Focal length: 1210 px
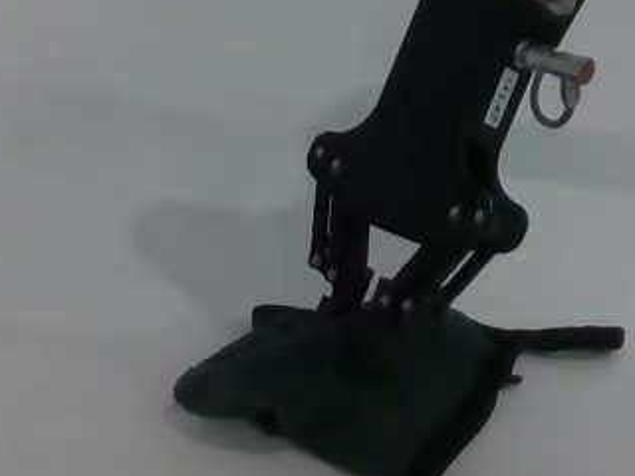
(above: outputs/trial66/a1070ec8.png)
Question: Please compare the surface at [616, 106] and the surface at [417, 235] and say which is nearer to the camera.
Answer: The surface at [417, 235] is closest.

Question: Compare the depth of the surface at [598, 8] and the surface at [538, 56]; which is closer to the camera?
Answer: The surface at [538, 56] is closest.

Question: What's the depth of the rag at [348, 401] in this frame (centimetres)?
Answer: About 44.3 centimeters from the camera.

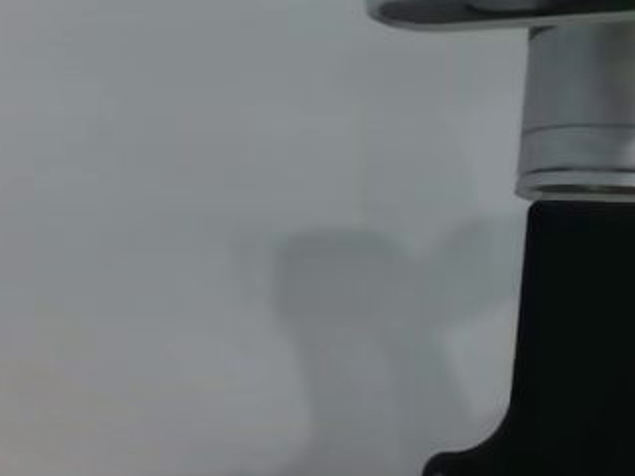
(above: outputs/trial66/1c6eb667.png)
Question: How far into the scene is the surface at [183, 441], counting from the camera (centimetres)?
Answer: 45.8 centimeters from the camera.

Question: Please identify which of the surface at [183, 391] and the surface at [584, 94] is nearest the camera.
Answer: The surface at [584, 94] is the nearer one.

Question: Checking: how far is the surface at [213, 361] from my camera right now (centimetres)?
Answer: Roughly 49.8 centimeters.

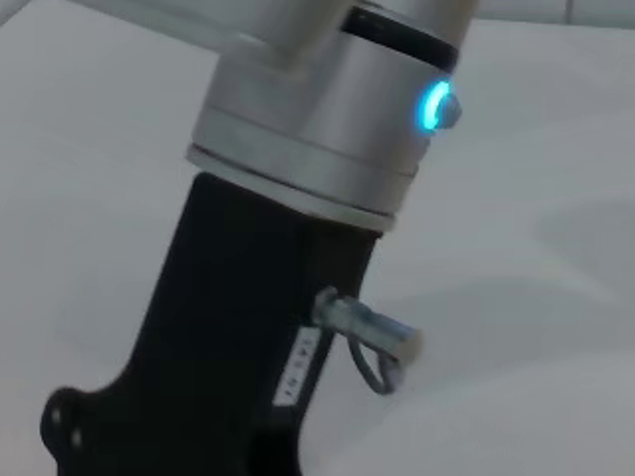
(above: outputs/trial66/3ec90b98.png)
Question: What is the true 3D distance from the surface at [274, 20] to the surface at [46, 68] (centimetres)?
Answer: Around 57.5 centimeters, point to point.

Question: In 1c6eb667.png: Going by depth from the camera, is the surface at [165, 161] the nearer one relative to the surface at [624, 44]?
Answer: no

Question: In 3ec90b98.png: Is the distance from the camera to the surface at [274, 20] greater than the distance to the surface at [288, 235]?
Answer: no

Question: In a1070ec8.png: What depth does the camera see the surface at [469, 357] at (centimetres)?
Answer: Roughly 47.2 centimeters.

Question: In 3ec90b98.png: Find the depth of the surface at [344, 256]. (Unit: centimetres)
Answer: 29.5 centimeters from the camera.

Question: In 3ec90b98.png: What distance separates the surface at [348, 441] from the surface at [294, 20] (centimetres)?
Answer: I'd say 26.5 centimeters.

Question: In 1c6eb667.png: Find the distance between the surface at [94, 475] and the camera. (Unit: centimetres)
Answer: Approximately 44.1 centimeters.

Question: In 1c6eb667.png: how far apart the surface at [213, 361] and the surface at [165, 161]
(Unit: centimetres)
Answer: Best guess: 16.8 centimeters.

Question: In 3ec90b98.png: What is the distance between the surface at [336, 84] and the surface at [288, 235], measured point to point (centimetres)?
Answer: ~3.7 centimeters

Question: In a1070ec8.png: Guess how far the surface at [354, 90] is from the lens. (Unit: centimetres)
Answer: Somewhere near 69.1 centimeters.

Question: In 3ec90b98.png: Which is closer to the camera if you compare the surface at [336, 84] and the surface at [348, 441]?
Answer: The surface at [336, 84] is closer.

